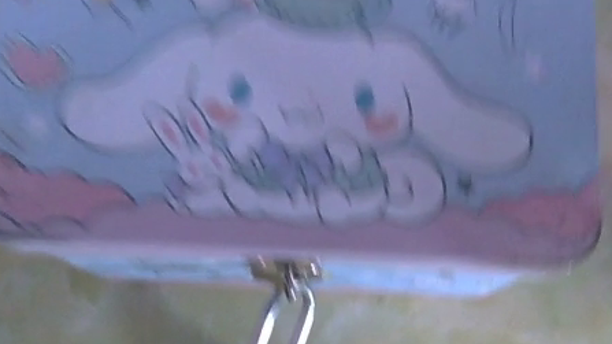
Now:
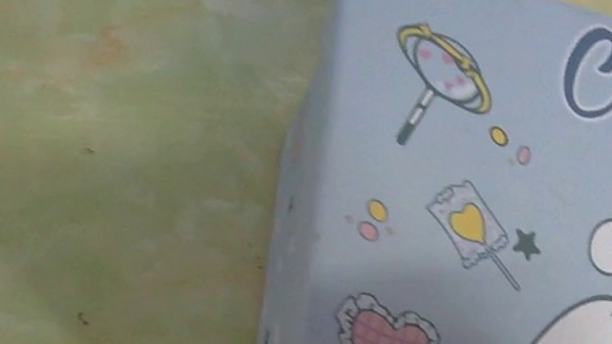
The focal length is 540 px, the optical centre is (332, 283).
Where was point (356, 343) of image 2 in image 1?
[10, 62]
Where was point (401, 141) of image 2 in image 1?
out of view
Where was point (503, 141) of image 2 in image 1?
out of view
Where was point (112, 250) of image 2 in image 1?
hidden
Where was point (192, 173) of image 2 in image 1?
hidden
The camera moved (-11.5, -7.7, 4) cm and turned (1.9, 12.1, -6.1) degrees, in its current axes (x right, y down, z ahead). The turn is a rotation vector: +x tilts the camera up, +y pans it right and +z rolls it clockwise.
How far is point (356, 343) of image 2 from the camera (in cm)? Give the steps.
In image 1: (10, 62)
Lens distortion: small
Corrected for the turn = (10, 62) rotated by (-1.9, -12.1, 6.1) degrees = (-132, 4)
Disparity in x = -132 - 356 = -488 px
Pixels from centre = -132 - 332 = -464 px
Depth = (focal length × move right - pixels from centre × move ahead) / disparity = (540 × (-11.5) - (-464) × 4) / (-488) = (-6210 - (-1856)) / (-488) = -4354 / (-488) = 8.9 cm
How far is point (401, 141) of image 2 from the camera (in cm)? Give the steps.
In image 1: out of view, so can't triangulate
Depth by eye ≈ 9.8 cm
